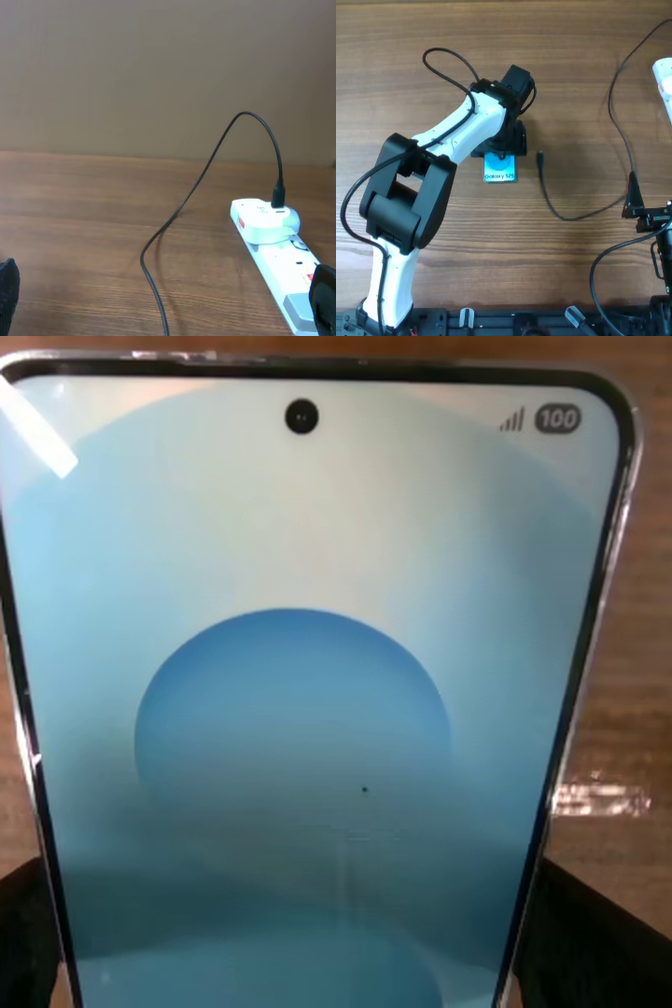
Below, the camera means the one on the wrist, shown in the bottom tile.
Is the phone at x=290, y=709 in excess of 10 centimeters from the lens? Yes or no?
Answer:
no
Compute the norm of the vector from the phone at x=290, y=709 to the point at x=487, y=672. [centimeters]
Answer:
About 2.5 centimeters, straight-line.
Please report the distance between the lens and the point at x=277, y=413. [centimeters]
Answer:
Somewhere near 6.2 centimeters.
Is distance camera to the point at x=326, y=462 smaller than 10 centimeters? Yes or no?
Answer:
yes
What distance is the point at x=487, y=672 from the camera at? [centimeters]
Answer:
7.5 centimeters or so.
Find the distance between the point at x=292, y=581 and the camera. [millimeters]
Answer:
69 millimeters from the camera.
